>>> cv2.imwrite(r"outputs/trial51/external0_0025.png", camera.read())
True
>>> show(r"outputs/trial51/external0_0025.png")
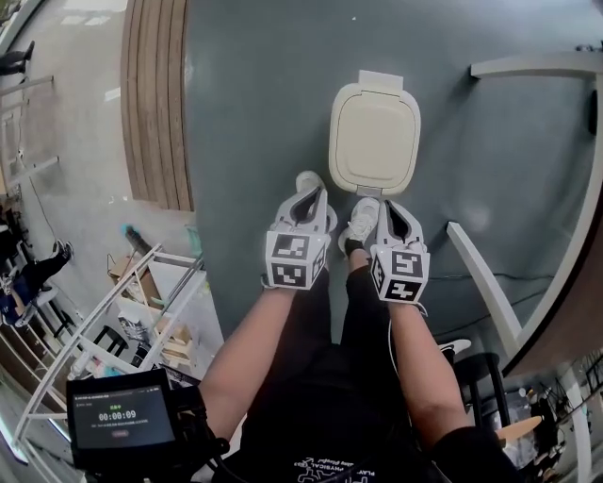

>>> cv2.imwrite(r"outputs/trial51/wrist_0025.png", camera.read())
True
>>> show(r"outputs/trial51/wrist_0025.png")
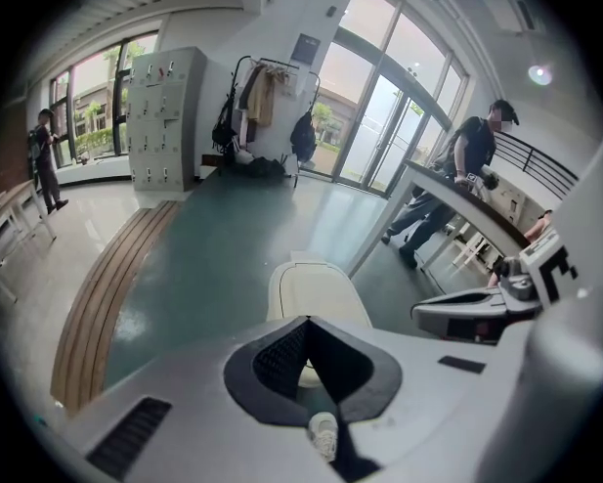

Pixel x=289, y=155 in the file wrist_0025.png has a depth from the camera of 5.9 feet.
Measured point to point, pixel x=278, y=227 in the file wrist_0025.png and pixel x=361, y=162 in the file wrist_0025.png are 8.4 feet apart.
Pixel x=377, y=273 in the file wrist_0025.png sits 3.5 feet from the camera.
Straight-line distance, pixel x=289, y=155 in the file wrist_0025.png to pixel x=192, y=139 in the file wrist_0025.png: 4.6 feet.
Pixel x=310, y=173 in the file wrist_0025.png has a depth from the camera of 8.6 feet.
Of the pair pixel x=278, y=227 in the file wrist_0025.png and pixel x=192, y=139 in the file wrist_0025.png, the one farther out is pixel x=192, y=139 in the file wrist_0025.png.
